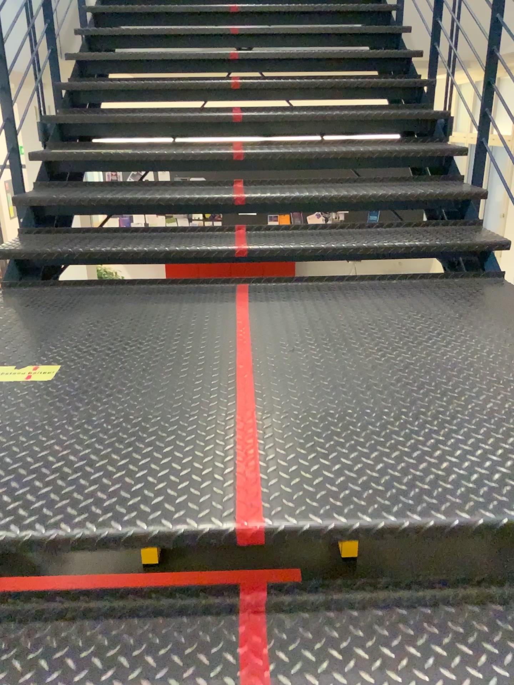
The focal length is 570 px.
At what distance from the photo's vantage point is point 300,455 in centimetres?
119

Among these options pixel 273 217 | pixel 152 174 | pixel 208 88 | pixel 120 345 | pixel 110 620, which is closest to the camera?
pixel 110 620

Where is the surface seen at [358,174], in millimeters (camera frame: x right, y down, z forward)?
(526, -824, 2916)

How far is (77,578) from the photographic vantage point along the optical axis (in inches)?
41.5

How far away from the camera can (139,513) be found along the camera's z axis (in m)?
1.02

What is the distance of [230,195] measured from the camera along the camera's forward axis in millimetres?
2812

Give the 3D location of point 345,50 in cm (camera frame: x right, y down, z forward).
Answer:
(58, -186, 372)

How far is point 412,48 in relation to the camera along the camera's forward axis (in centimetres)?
360

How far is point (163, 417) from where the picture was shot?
4.42 ft

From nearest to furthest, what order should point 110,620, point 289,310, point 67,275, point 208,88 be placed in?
1. point 110,620
2. point 289,310
3. point 67,275
4. point 208,88

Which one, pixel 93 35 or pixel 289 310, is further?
pixel 93 35

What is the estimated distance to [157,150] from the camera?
2973 mm

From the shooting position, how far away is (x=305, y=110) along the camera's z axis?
3.30 meters

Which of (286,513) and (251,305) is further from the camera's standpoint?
(251,305)

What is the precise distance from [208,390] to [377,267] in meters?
1.26

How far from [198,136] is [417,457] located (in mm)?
2456

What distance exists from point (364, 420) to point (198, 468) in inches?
16.2

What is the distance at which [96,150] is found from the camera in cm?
286

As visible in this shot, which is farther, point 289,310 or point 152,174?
point 152,174

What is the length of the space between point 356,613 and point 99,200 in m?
2.25

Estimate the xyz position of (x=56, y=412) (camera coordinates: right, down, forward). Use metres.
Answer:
(-0.48, 0.19, 1.38)

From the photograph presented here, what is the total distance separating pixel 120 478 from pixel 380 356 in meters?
0.86

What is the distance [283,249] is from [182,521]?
167 cm
